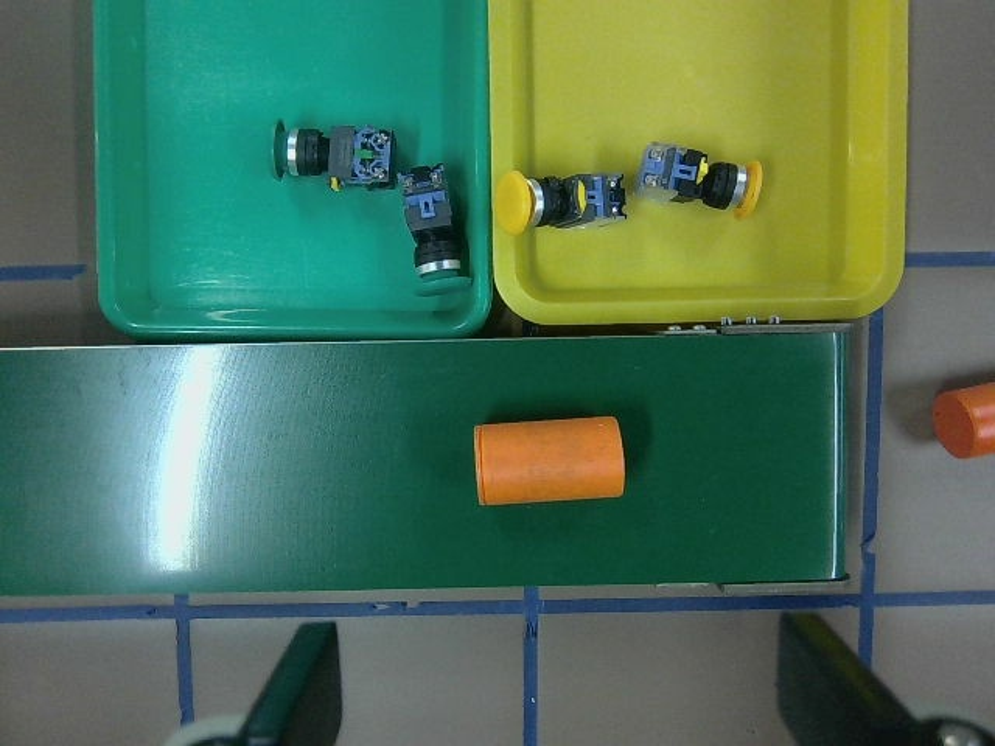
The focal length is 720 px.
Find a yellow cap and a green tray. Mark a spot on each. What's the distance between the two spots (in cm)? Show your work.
Yellow cap: pixel (513, 195), depth ~ 43.5 cm
Green tray: pixel (215, 249), depth ~ 48.6 cm
Difference across the image ~ 20.1 cm
Depth difference = 48.6 - 43.5 = 5.1 cm
Straight-line distance = sqrt(difference across the image**2 + depth difference**2) = sqrt(20.1**2 + 5.1**2) = 20.7 cm
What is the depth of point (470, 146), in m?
0.469
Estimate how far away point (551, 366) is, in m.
0.427
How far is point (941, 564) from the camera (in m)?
0.512
